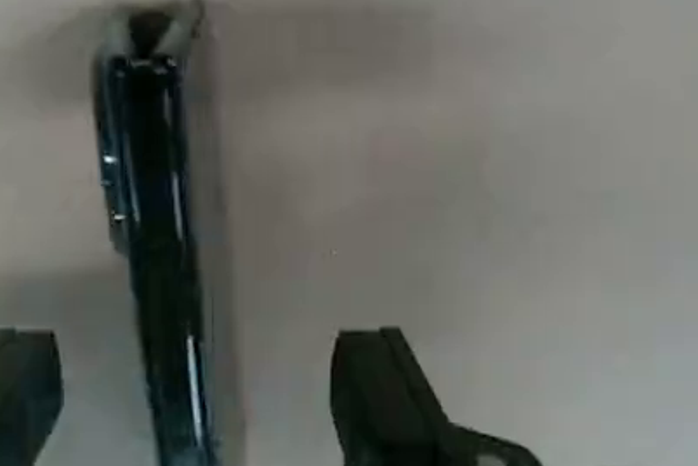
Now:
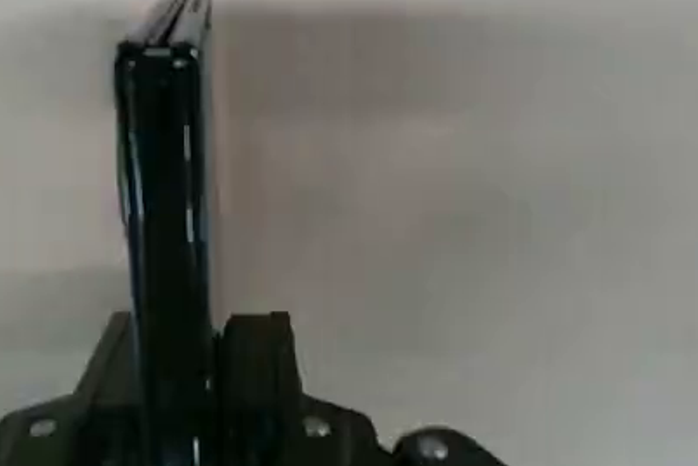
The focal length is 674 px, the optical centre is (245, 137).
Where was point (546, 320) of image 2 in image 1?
[309, 157]
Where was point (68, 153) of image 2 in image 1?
out of view
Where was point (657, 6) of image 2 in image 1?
out of view
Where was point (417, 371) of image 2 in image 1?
hidden
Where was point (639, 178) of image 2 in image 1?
out of view
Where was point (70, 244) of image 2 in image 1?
out of view
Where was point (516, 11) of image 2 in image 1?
out of view
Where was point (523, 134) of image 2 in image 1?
out of view
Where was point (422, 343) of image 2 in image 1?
hidden
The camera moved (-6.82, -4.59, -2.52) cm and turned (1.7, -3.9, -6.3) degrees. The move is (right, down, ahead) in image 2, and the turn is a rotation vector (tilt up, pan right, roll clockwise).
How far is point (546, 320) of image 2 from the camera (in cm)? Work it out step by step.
Same point in image 1: (309, 157)
Lens distortion: small
Corrected for the turn = (309, 157) rotated by (-1.7, 3.9, 6.3) degrees = (352, 187)
Disparity in x = 352 - 546 = -194 px
Pixels from centre = 352 - 245 = 107 px
Depth = (focal length · move right - pixels from centre · move ahead) / disparity = (674 · (-6.82) - 107 · (-2.52)) / (-194) = (-4596.68 - (-269.64)) / (-194) = -4327.04 / (-194) = 22.3 cm
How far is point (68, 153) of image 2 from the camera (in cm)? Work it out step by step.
Same point in image 1: out of view, so can't triangulate
Estimated depth ≈ 20.5 cm
